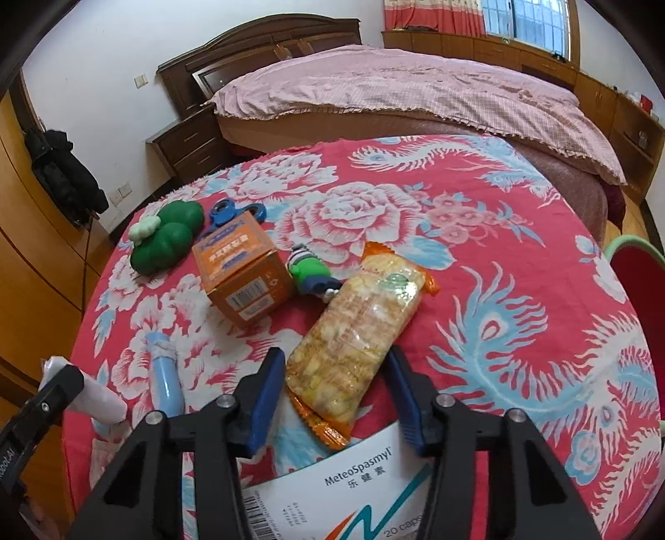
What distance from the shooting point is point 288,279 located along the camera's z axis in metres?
0.143

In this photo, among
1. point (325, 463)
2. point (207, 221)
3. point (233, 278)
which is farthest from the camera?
point (207, 221)

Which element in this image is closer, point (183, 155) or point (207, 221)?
point (207, 221)

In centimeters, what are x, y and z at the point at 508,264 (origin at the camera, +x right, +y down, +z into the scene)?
(11.9, -1.7, 14.4)

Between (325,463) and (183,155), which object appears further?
(183,155)

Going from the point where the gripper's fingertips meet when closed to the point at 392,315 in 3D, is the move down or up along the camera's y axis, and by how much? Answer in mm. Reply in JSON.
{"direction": "up", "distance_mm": 24}

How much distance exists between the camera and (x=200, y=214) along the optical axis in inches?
8.68

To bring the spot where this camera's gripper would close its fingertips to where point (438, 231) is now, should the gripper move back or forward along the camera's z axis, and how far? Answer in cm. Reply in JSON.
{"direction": "forward", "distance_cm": 4.1}

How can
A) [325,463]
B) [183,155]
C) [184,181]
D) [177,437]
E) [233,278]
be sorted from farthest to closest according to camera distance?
[184,181] > [183,155] > [233,278] > [325,463] > [177,437]

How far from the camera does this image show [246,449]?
0.210ft

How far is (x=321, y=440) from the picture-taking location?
110 mm

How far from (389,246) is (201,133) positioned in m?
1.629

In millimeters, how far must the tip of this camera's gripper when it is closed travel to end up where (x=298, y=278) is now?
49

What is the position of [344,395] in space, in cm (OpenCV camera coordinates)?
(0.5, 4.7, 10.5)

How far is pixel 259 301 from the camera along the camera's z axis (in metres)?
0.141

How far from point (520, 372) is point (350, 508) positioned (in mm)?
108

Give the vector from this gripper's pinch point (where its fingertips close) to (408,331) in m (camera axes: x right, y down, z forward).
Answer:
(0.040, -0.013, 0.004)

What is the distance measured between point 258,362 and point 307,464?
0.064m

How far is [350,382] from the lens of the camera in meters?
0.107

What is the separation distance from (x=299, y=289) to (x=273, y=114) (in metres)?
1.094

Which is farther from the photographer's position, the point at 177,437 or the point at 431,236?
the point at 431,236

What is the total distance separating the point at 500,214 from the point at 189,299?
0.258 metres

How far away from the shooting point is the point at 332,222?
0.637 ft

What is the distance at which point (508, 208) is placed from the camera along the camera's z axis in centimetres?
17.3

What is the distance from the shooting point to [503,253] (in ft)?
0.490

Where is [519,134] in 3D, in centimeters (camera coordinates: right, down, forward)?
(45.2, -37.5, 41.0)

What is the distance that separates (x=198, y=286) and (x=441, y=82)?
974 mm
